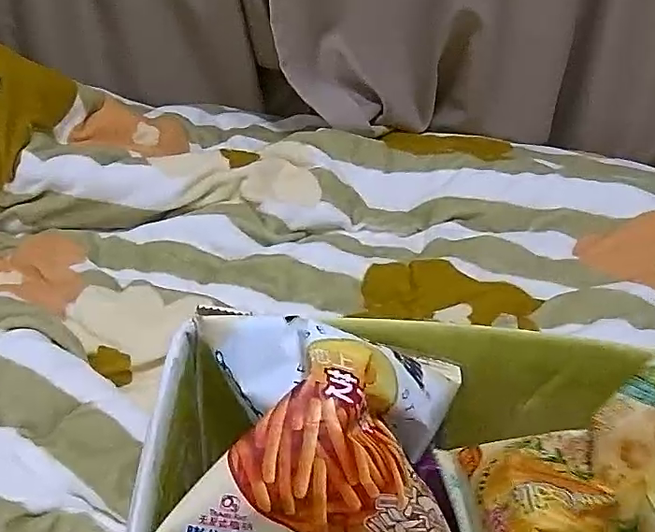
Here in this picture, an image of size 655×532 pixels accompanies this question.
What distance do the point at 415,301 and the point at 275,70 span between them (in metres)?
0.679

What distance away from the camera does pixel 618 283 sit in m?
0.891

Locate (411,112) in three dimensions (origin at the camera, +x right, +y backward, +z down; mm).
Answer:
(155, -1281, -292)

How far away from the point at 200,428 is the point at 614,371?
194 mm

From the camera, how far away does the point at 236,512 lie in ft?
0.648

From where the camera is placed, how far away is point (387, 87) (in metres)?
1.264

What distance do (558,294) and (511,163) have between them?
12.20 inches

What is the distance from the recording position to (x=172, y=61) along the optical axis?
52.26 inches

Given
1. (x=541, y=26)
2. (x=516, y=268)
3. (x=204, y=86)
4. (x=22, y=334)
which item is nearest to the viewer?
(x=22, y=334)

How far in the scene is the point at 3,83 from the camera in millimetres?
926

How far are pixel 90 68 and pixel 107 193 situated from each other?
526mm

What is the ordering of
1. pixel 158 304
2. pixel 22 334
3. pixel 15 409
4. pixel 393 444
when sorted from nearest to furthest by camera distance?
pixel 393 444, pixel 15 409, pixel 22 334, pixel 158 304

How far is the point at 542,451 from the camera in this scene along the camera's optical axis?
22.6 cm

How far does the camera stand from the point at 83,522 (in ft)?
1.657

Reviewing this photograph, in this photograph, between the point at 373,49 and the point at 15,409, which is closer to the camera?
the point at 15,409

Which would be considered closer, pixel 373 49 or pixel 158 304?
pixel 158 304

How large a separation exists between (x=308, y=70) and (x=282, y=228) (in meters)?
0.387

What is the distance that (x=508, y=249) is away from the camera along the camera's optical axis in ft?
3.114

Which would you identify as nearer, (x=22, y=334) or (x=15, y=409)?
(x=15, y=409)

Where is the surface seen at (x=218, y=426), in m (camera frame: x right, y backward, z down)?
(-0.048, -0.295, 0.069)

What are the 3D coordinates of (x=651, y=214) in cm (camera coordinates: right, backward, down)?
(51.8, -104.0, -10.6)

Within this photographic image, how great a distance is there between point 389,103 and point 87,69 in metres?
0.604

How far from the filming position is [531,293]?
0.863 metres
